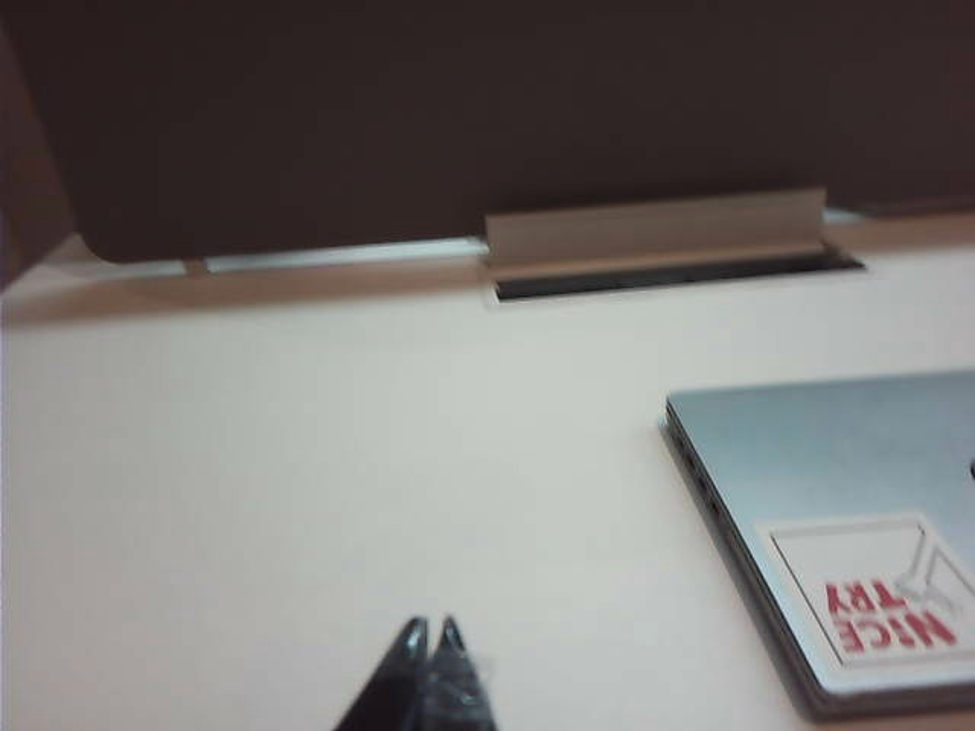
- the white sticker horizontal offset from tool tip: right 18 cm
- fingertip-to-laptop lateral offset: right 19 cm
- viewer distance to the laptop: 38 cm
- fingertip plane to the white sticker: 16 cm
